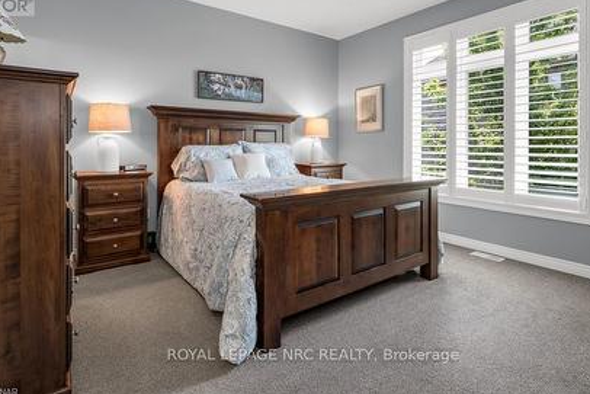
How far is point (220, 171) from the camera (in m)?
3.568
